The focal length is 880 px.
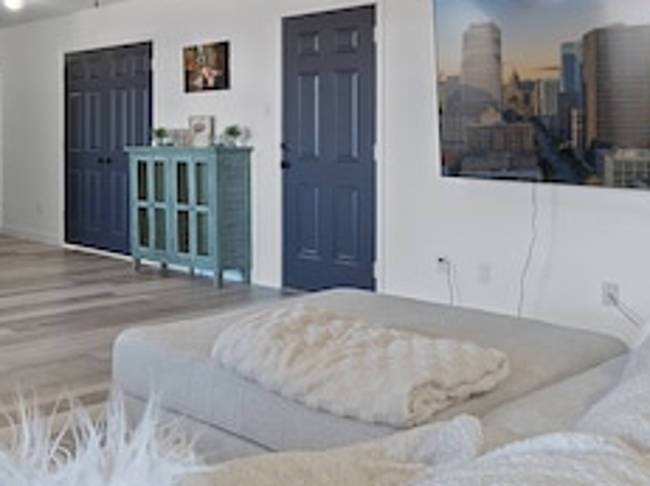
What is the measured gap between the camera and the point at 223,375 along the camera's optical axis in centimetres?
256

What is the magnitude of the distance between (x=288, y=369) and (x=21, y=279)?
4.63 meters

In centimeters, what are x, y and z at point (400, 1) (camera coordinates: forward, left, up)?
(547, -45, 151)

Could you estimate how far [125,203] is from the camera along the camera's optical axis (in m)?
7.65

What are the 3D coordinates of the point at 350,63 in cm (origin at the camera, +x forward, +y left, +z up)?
(582, -15, 120)

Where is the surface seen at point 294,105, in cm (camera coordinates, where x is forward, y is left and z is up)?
(622, 24, 99)

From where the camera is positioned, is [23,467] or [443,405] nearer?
[23,467]

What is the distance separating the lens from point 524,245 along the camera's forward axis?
16.5ft

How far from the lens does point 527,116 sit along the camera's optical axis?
14.8 ft

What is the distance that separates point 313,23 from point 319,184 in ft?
3.63

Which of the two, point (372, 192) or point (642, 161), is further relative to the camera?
point (372, 192)

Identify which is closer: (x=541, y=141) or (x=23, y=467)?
(x=23, y=467)

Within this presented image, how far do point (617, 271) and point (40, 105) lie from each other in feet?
19.8

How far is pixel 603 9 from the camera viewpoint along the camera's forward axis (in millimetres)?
4226

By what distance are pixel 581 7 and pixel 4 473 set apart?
4.09m

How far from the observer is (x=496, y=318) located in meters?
3.12

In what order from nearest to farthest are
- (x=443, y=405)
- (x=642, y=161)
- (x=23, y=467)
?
(x=23, y=467) → (x=443, y=405) → (x=642, y=161)

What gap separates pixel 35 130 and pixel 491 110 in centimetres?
557

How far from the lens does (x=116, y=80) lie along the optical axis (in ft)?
25.1

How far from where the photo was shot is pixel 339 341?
8.41 feet

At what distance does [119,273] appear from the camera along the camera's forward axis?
272 inches

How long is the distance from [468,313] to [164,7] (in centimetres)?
486

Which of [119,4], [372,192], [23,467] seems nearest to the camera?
[23,467]
